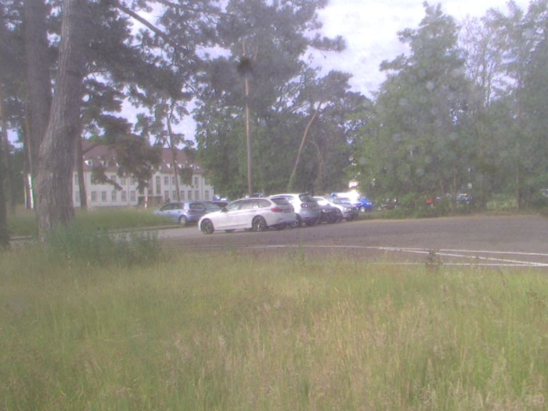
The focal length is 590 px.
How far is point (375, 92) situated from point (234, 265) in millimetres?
20839

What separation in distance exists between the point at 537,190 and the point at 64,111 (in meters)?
22.3

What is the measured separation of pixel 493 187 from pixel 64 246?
23.4 metres

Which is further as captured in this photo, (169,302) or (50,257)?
(50,257)

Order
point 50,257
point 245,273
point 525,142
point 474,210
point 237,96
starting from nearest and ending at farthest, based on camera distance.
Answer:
point 245,273, point 50,257, point 237,96, point 525,142, point 474,210

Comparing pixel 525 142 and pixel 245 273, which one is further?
pixel 525 142

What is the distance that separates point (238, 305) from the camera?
6.06m

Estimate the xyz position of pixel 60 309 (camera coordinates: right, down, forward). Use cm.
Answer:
(-219, 103, 617)

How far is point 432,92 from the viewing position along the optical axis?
28.5 metres

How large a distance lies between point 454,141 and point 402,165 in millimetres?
2822

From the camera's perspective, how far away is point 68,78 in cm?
1277

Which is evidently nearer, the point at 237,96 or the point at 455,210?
the point at 237,96

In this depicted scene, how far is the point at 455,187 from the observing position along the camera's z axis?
2981cm

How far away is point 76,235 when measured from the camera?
32.4 ft

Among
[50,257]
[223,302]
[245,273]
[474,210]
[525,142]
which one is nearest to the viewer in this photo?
[223,302]

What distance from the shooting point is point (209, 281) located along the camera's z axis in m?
7.72

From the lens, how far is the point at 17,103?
66332 millimetres

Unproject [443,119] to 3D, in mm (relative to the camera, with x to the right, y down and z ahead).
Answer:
(8747, -4260, 29636)

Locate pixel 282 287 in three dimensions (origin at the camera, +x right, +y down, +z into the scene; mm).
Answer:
(118, 957, 7101)

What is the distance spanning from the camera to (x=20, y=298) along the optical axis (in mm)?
6738

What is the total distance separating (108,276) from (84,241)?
6.25 ft

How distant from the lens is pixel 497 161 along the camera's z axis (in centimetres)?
2864

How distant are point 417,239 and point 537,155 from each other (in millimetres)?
15414
